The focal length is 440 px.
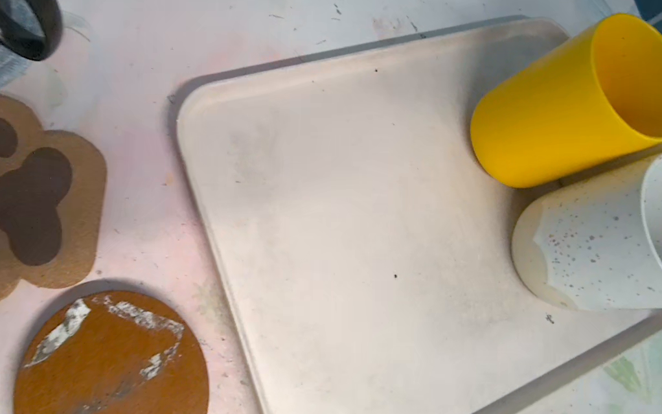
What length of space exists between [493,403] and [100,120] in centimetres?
33.9

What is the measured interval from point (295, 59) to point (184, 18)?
87 mm

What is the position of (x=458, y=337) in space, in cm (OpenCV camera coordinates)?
(8.9, 9.3, 35.6)

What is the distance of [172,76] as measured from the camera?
292mm

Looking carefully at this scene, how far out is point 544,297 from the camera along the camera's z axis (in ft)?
1.27

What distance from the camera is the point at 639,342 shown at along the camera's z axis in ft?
1.43

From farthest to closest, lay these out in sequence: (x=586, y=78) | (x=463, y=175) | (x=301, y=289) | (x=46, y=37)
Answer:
(x=463, y=175), (x=586, y=78), (x=301, y=289), (x=46, y=37)

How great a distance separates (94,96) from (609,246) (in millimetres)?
339

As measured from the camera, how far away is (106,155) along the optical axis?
256 mm

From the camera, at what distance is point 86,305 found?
220 mm

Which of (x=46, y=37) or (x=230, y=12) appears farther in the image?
(x=230, y=12)

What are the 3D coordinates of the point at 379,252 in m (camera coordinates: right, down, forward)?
(0.031, 0.033, 0.339)

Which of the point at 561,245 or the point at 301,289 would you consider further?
the point at 561,245

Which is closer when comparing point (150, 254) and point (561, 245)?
point (150, 254)

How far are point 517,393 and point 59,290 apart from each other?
337 millimetres

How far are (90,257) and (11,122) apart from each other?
9.1cm

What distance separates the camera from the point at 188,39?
30.5 centimetres

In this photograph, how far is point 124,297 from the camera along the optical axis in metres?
0.23

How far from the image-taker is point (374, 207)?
1.136ft

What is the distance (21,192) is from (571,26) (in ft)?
1.71

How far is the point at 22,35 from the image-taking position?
0.22 m

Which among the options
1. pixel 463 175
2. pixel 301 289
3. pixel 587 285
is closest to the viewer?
pixel 301 289

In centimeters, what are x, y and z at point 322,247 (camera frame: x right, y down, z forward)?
(-1.0, 2.8, 31.7)
